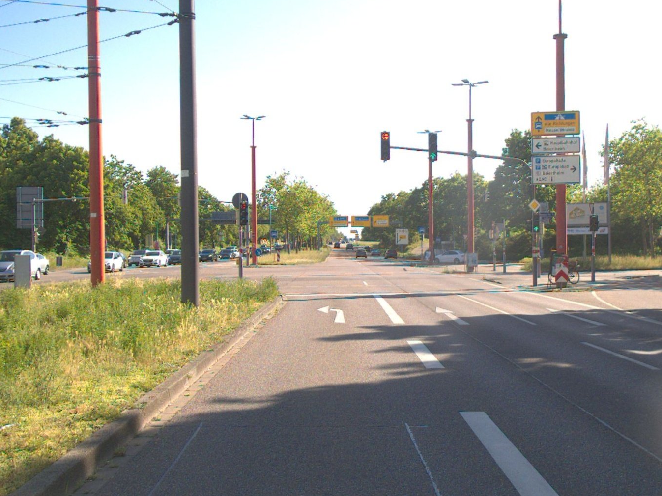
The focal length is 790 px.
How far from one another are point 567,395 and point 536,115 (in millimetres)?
26196

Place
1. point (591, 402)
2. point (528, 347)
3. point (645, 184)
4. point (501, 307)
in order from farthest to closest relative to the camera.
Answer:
point (645, 184)
point (501, 307)
point (528, 347)
point (591, 402)

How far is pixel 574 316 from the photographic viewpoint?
61.3ft

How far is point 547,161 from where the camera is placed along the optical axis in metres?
32.9

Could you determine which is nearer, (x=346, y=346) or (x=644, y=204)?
(x=346, y=346)

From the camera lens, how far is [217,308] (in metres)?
15.0

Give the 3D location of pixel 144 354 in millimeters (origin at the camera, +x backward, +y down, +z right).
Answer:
(-9734, 1239, -2267)

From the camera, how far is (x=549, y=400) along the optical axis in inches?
324

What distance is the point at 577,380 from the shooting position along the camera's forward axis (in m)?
9.37

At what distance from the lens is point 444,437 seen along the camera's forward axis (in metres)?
6.63

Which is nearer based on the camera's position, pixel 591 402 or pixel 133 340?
pixel 591 402

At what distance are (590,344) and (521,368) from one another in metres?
3.26

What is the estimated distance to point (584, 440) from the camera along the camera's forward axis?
645cm

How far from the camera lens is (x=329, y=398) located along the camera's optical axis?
27.1 feet

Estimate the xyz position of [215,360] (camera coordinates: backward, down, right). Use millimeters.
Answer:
(-10766, 1445, -1548)

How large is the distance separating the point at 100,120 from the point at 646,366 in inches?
759

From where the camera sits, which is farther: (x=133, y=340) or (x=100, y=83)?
(x=100, y=83)

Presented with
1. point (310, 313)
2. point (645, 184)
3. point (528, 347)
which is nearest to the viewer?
point (528, 347)

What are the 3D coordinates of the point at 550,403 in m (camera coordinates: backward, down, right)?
(-8.09, 1.53, 2.25)

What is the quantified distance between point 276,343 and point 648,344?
6209 millimetres

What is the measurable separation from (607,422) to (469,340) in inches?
255

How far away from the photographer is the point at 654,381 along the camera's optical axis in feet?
30.9

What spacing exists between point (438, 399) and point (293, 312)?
449 inches
